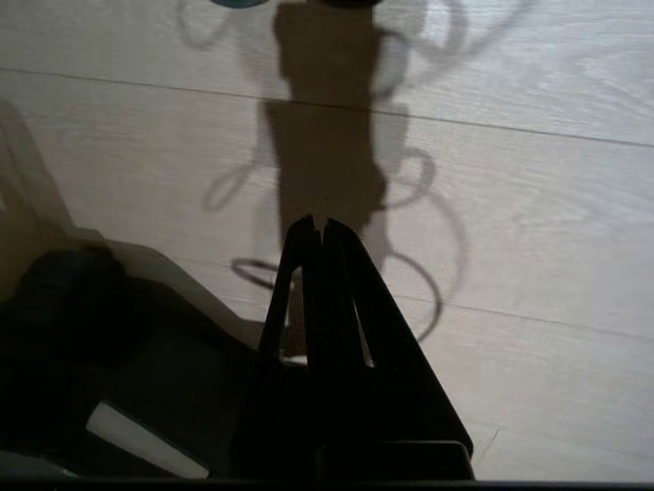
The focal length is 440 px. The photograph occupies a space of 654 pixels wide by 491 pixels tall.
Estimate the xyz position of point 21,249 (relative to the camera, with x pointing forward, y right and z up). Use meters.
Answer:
(0.505, -0.377, -0.004)

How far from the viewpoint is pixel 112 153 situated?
0.413 m

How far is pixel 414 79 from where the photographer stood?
343mm

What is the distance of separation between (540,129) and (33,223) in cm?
52.5

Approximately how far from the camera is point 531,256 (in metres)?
0.425

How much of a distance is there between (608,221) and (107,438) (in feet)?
1.450

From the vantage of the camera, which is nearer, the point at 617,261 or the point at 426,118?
the point at 426,118

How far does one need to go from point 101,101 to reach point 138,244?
6.39 inches

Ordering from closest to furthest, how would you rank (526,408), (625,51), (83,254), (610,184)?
(625,51) → (610,184) → (83,254) → (526,408)

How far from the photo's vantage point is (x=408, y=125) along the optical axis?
36.6 centimetres

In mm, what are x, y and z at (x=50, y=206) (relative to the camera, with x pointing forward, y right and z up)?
(461, -308, 43)

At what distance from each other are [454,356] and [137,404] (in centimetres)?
34.6

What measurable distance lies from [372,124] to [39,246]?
0.419 metres

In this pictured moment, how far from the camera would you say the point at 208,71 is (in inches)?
14.02

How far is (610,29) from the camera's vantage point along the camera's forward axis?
311mm

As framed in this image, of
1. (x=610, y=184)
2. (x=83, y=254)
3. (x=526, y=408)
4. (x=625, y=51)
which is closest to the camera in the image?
(x=625, y=51)

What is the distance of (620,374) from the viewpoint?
50.0cm

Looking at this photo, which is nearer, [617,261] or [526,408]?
[617,261]

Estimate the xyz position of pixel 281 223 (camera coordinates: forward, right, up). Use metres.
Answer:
(0.438, -0.046, 0.022)

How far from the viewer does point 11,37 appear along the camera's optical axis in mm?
356

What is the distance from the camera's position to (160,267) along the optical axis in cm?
49.4

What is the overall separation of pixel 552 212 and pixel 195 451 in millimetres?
369

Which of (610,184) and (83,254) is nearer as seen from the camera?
(610,184)
